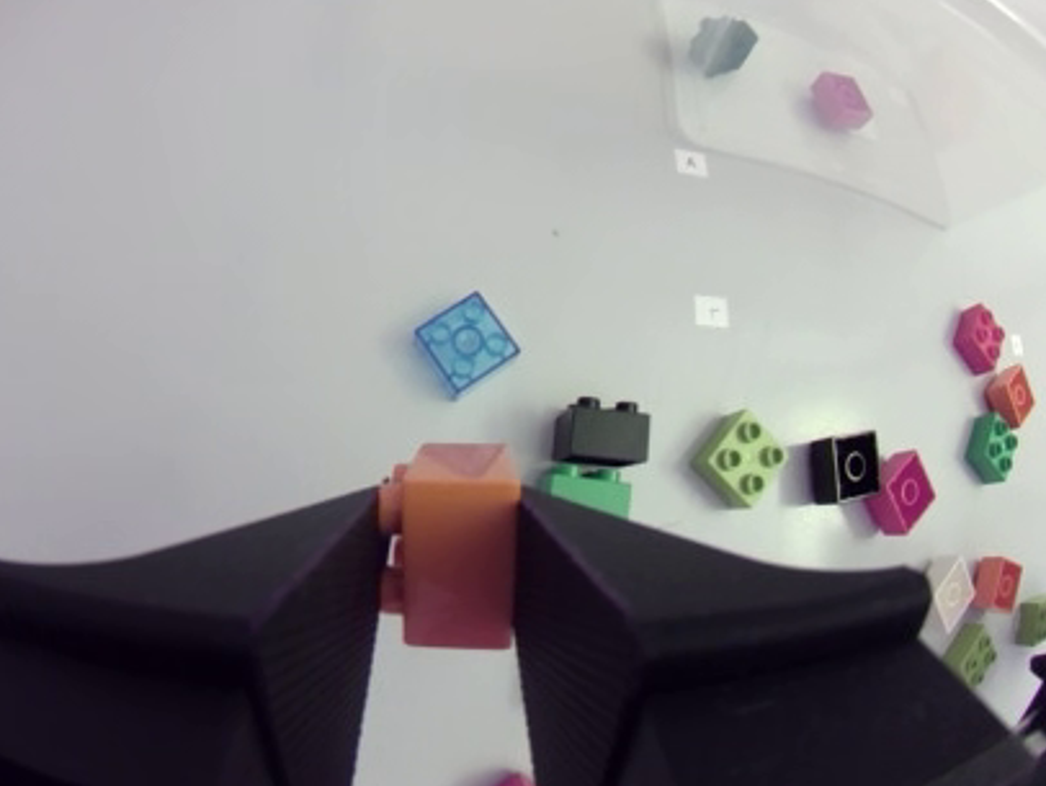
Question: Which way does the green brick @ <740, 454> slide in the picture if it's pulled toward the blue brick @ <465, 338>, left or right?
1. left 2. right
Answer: 1

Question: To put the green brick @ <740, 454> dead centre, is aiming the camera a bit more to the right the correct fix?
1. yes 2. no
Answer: 1

